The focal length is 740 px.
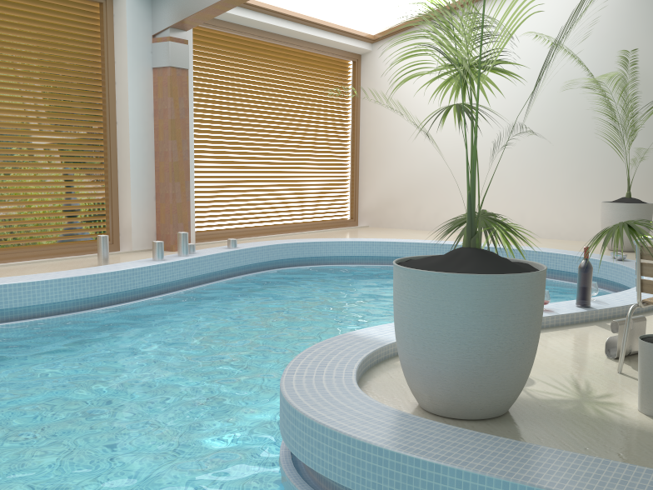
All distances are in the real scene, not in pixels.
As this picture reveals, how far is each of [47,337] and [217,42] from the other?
6.11 meters

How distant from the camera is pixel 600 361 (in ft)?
13.4

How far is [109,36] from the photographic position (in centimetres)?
872

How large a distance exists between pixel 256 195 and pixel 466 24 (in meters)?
8.67

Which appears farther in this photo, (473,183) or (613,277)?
(613,277)

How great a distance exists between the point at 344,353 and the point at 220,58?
7657mm

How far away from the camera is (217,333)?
19.0 feet

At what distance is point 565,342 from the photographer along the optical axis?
4.51 metres

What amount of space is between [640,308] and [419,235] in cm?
631

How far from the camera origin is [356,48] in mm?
12663

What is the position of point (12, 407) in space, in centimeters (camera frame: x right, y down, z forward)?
(-170, 88, 400)

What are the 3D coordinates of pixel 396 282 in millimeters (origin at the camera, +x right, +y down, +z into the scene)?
(299, 159, 3160)

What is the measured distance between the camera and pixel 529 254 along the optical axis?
29.8ft

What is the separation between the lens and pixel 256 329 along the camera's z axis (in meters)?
5.97

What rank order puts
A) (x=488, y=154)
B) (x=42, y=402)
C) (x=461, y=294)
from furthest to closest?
1. (x=488, y=154)
2. (x=42, y=402)
3. (x=461, y=294)

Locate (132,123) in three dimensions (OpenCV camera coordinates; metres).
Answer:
(-2.28, -1.42, 8.79)

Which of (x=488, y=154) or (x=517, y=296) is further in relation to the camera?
(x=488, y=154)

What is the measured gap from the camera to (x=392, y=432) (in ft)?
8.90

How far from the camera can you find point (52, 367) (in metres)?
4.80

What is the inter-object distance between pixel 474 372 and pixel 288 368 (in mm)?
999

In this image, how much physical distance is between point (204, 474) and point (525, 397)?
1.51 metres

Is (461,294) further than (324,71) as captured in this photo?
No

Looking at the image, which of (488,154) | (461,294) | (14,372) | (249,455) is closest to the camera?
(461,294)
